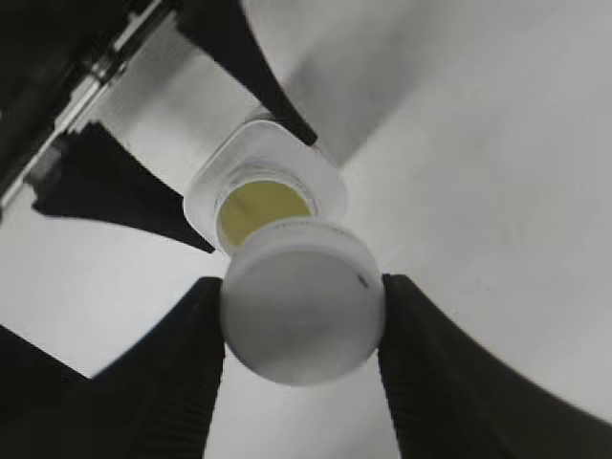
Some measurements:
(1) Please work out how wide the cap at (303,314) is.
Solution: Close to 3.6 centimetres.
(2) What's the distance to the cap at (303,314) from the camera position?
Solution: Depth: 10.4 centimetres.
